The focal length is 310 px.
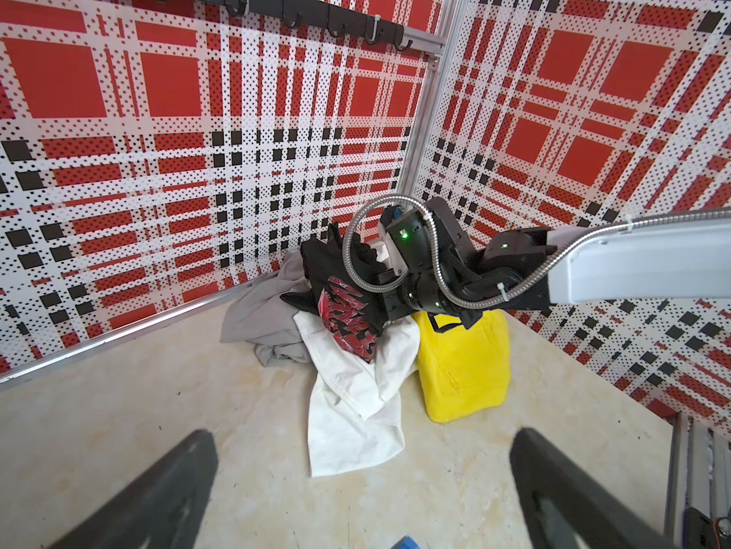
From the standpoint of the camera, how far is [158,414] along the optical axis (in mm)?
418

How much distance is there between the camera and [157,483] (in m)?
0.071

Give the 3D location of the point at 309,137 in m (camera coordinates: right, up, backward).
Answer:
(-0.112, 0.254, -0.605)

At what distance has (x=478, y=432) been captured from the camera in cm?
49.0

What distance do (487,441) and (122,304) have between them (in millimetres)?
641

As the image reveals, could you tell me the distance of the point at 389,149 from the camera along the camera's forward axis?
78.3 centimetres

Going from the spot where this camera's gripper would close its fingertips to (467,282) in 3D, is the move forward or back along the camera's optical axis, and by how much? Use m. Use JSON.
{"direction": "forward", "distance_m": 0.220}

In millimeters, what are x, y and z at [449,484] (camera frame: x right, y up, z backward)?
(114, -267, -422)

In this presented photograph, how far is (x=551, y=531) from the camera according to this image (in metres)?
0.080

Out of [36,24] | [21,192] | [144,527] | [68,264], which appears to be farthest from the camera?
[68,264]

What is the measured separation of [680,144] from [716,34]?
0.455ft

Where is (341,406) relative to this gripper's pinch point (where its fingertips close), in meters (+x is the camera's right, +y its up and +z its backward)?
(-0.034, -0.133, -0.364)

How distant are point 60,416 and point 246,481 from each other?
0.256 m

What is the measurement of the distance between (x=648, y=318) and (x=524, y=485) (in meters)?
0.706

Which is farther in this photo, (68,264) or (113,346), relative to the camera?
(113,346)

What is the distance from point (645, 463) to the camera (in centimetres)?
50.9

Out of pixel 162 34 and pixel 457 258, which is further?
pixel 162 34

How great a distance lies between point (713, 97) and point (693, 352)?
0.399m

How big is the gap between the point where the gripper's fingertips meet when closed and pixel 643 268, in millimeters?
281

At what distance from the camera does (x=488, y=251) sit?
12.61 inches

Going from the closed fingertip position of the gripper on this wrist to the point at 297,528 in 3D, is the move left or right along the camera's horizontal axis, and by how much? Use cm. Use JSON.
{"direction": "left", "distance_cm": 7.6}

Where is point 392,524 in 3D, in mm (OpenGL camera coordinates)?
(32, -282, -375)

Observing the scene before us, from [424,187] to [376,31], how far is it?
1.300ft

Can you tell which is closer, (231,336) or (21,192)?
(21,192)

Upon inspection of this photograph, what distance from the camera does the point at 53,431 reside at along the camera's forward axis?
0.380 m

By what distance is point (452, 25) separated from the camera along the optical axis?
670mm

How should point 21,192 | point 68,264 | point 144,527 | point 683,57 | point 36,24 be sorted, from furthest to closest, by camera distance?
point 683,57 > point 68,264 > point 21,192 > point 36,24 > point 144,527
